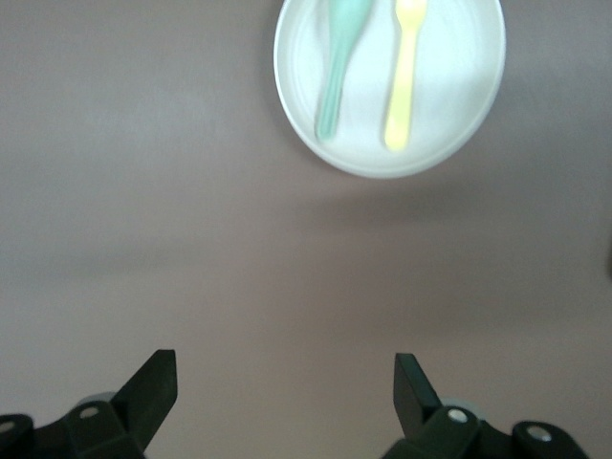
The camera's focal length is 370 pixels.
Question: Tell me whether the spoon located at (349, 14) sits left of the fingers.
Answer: no

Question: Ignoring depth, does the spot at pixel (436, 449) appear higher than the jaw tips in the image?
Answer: no

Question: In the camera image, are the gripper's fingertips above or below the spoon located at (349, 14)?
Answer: below

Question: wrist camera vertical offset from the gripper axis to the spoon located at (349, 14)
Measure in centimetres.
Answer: up by 23.7 cm

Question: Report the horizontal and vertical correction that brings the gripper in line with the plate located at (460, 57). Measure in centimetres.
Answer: right by 15.0 cm, up by 20.8 cm

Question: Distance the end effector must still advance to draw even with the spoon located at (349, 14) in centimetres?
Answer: about 17.6 cm

